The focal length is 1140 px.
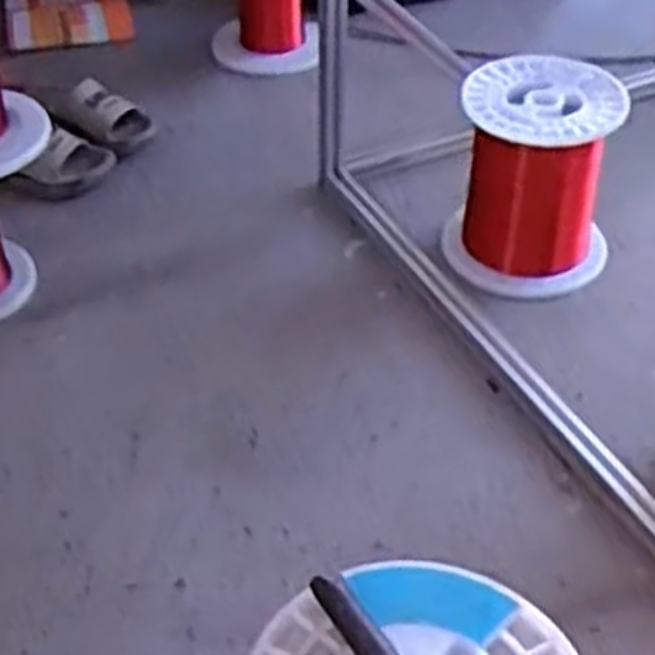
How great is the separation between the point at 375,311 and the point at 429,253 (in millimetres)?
127

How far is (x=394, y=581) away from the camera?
61.2 cm

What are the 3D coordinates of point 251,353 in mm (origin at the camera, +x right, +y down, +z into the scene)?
(-94, 32, 1397)

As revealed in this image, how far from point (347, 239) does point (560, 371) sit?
0.341 m

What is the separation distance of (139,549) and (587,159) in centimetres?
68.0

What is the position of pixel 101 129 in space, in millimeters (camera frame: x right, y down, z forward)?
(-342, -301, 1693)

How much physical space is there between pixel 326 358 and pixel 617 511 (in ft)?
1.255

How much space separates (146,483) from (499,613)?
0.710 m

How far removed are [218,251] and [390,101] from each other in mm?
413

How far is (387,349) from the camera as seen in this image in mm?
1396

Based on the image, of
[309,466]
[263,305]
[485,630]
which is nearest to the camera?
[485,630]

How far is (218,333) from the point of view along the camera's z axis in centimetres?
142.1

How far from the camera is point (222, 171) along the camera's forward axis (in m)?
1.550

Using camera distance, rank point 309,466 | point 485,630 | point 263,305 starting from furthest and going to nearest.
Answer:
point 263,305, point 309,466, point 485,630

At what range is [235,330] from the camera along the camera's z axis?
1.421 metres

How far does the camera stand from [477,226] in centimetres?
146.6

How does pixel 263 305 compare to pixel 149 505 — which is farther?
pixel 263 305

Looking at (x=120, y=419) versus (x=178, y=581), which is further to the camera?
(x=120, y=419)

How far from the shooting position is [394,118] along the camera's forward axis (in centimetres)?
171.6

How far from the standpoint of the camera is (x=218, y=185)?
5.062ft

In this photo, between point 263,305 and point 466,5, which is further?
point 466,5

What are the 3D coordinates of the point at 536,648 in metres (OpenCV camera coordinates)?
(0.104, 0.161, 0.588)

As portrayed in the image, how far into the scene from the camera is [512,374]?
134.7 centimetres
